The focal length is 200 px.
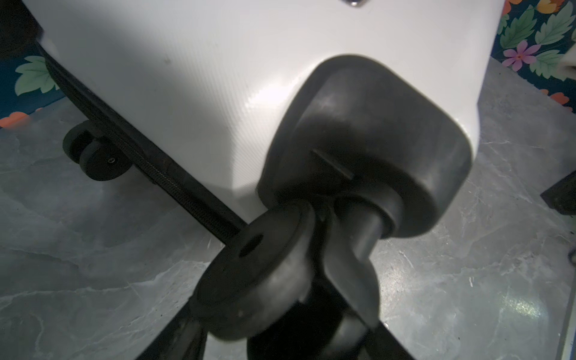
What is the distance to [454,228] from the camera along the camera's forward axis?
0.312 m

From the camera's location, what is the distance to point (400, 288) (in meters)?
0.268

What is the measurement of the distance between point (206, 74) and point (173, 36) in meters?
0.018

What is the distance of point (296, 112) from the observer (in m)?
0.074

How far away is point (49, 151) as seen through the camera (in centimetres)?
27.6

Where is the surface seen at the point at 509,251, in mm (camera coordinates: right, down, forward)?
(356, 101, 309)

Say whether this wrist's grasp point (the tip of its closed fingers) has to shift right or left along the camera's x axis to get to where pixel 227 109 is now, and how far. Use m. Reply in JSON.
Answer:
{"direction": "left", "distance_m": 0.018}

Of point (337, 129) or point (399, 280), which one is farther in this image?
point (399, 280)

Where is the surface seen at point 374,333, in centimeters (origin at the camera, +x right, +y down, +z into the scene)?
(2.9, 4.4, 6.2)

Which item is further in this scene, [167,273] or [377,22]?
[167,273]

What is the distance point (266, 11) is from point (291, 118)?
0.120 ft

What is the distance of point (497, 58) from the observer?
51.2 cm

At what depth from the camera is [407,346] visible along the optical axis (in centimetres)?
24.5

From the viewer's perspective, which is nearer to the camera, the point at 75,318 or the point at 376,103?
the point at 376,103

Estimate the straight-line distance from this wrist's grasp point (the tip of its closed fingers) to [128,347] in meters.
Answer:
0.226

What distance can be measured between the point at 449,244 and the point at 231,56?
38.0cm

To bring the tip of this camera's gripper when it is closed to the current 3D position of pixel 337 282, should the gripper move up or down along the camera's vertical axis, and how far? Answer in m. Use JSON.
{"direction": "up", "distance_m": 0.024}

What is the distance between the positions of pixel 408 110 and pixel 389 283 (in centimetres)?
26.8

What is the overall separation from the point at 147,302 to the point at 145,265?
0.124 ft

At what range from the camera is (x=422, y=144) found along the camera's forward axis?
0.072 meters

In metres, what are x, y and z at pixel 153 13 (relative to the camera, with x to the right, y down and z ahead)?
(-0.046, -0.058, 0.074)

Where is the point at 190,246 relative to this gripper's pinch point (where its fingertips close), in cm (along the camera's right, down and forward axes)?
(-11.1, 2.7, 16.0)

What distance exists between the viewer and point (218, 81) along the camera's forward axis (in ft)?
0.235

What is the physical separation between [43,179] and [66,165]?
0.028m

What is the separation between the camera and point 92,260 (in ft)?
0.771

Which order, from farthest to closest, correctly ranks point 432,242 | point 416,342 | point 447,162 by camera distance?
point 432,242 → point 416,342 → point 447,162

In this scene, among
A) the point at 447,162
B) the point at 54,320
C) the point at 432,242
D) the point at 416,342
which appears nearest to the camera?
the point at 447,162
